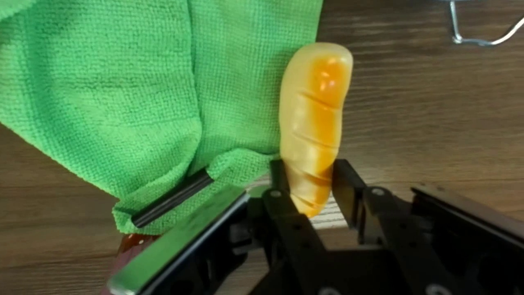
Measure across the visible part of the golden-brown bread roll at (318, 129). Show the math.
Physical span ~ 3.1 cm
Edge pixels: (279, 123), (341, 134)
Apparent span = sqrt((341 - 279)**2 + (134 - 123)**2) = 63 px
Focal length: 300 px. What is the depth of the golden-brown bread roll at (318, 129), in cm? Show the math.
Depth = focal length * physical span / apparent span = 300 * 3.1 / 63 = 14.8 cm
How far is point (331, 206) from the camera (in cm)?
20.4
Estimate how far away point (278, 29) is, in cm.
14.3
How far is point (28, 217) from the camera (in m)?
0.20
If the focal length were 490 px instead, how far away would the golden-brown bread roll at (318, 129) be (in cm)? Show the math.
Depth = focal length * physical span / apparent span = 490 * 3.1 / 63 = 24.1 cm
